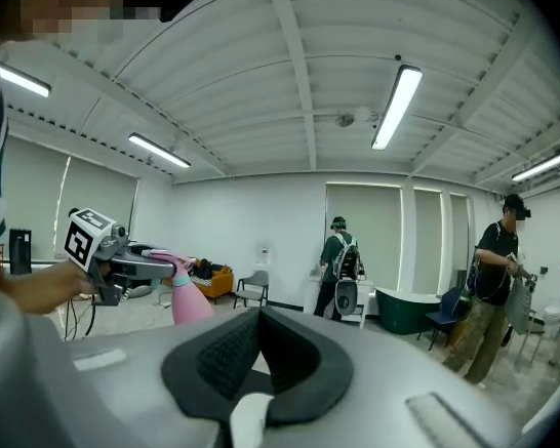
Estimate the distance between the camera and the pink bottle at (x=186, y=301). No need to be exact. 0.2 m
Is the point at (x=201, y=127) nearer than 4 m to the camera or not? yep
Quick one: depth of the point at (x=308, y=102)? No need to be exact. 1.4 m
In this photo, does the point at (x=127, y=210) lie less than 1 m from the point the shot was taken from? nope
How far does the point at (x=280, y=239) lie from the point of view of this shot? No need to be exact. 3.1 m
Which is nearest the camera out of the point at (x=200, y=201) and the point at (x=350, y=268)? the point at (x=350, y=268)
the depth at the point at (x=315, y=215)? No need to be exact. 3.0 m
